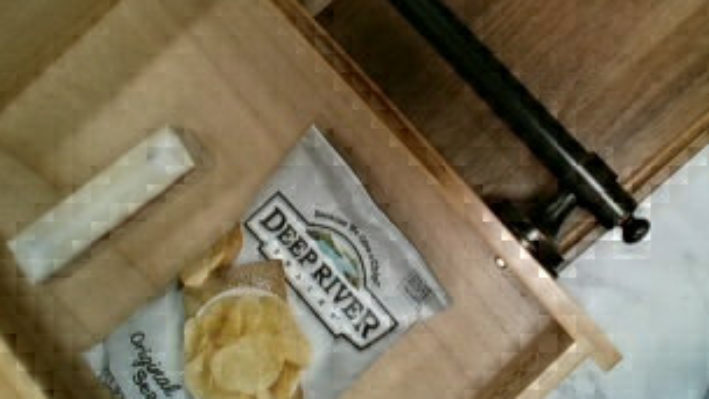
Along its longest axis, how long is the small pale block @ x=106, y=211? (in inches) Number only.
4.4

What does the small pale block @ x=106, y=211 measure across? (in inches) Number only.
1.2

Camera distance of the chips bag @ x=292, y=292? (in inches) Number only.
15.7

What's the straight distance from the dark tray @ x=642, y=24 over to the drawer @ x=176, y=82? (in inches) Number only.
11.6

